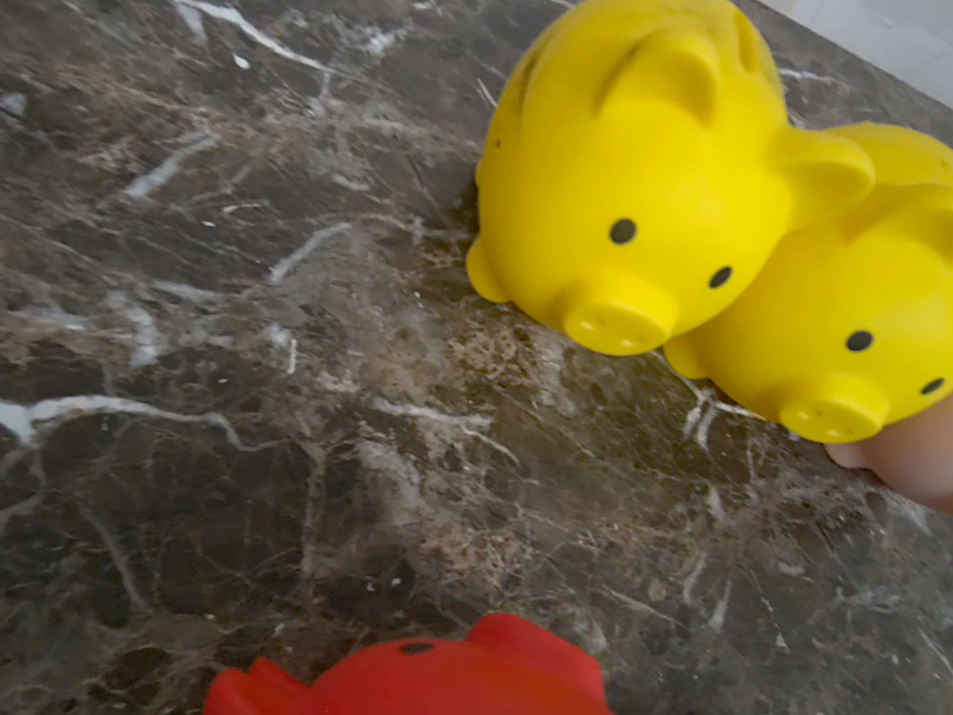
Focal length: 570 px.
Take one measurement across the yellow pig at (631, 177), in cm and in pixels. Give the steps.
Actual span ≈ 10.2 cm
Edges: (526, 55), (735, 297)
Span in pixels = √((735 - 526)² + (297 - 55)²) = 320 px
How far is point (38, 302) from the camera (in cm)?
17.3
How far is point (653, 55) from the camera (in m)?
0.14
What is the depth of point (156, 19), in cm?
21.8
